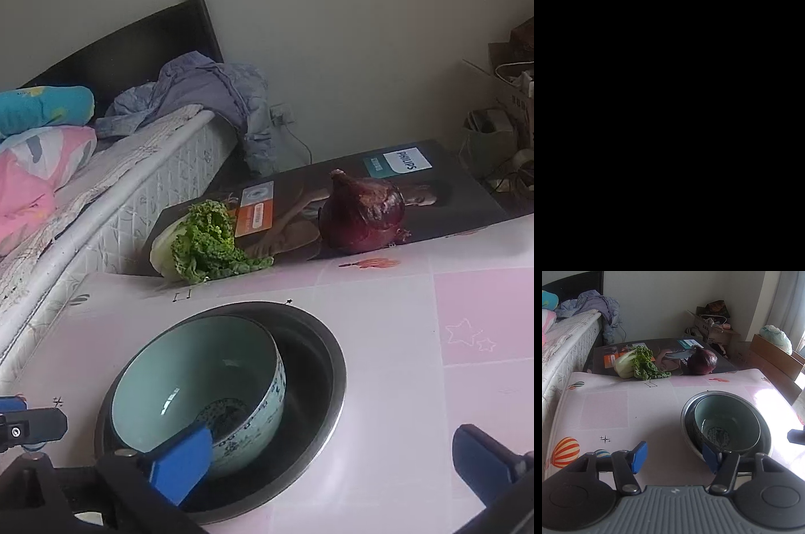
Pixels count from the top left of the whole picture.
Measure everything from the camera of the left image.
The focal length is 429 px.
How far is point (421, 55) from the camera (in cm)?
136.1
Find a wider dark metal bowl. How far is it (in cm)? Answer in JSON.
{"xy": [319, 370], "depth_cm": 25.4}
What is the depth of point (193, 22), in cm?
126.5
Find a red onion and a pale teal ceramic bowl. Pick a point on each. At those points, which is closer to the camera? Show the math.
Red onion: at (365, 213), depth ≈ 43.9 cm
Pale teal ceramic bowl: at (188, 381), depth ≈ 29.1 cm
Comparison: 29.1 < 43.9
Closer to the camera: pale teal ceramic bowl
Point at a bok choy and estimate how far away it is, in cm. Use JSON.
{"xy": [200, 248], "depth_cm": 47.3}
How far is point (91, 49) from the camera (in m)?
1.282
